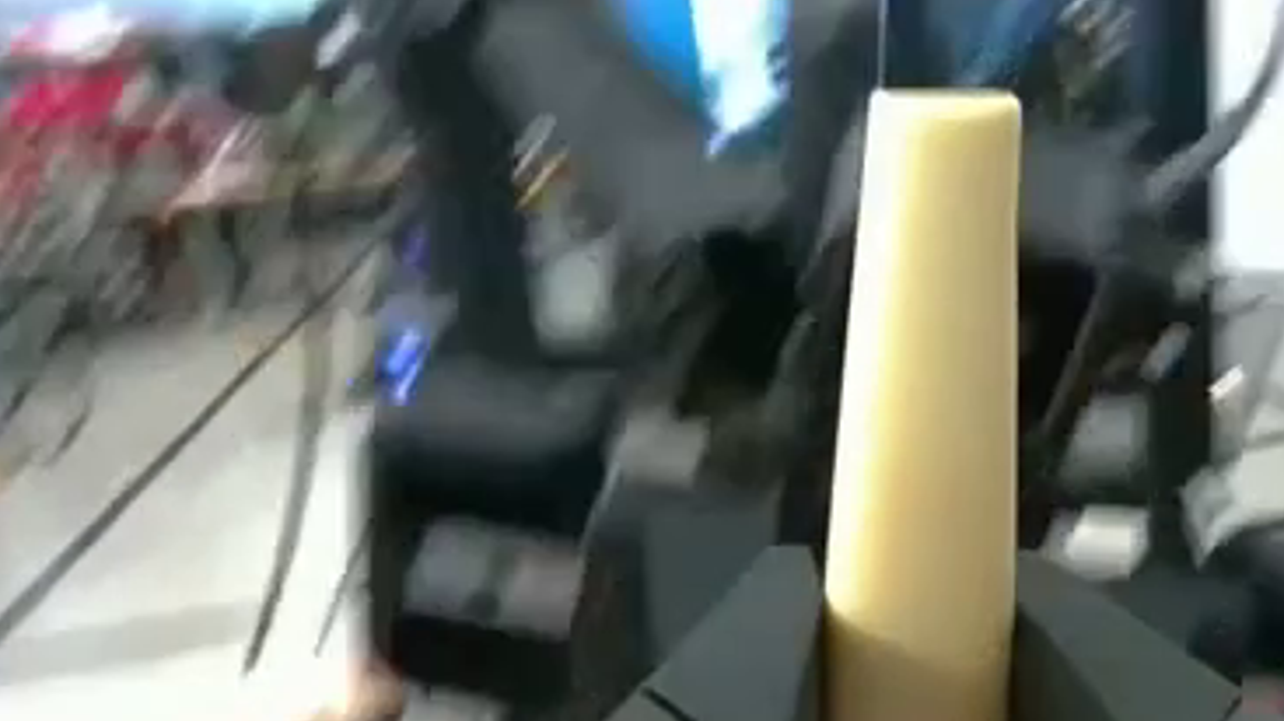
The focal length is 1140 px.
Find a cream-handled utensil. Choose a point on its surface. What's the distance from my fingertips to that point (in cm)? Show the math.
Where the fingertips would meet: pixel (909, 600), depth ≈ 11.0 cm
Cream-handled utensil: pixel (918, 502), depth ≈ 9.0 cm
Ahead = object depth − fingertip depth = 9.0 − 11.0 = -2.0 cm
Right of the fingertips ≈ -0.1 cm
Down from the fingertips ≈ -1.1 cm
Straight-line distance = √(ahead² + right² + down²) = √((-2.0)² + (-0.1)² + (-1.1)²) = 2.3 cm
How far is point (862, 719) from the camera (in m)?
0.091
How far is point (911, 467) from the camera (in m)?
0.090
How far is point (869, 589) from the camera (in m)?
0.091
